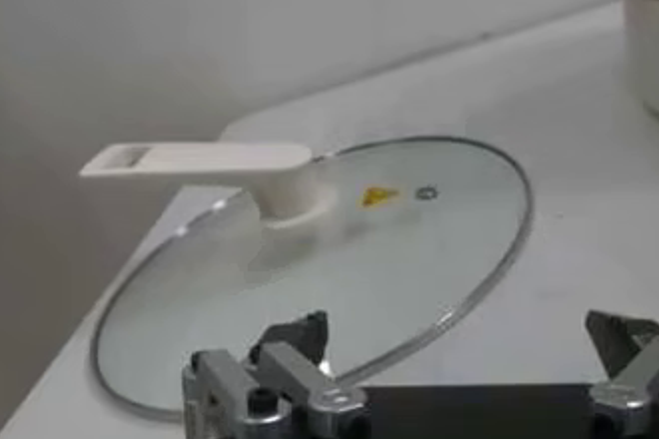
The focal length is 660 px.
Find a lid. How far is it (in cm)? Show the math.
Position in the image: (400, 258)
Endpoints: (94, 370), (530, 190)
Apparent size = √((530 − 94)² + (370 − 190)²) = 472 px
Actual size ≈ 27.7 cm
Depth = focal length × actual size ÷ apparent size = 660 × 27.7 ÷ 472 = 38.7 cm
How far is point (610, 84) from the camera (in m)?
0.531
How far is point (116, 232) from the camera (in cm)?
88.8
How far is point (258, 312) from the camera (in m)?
0.381
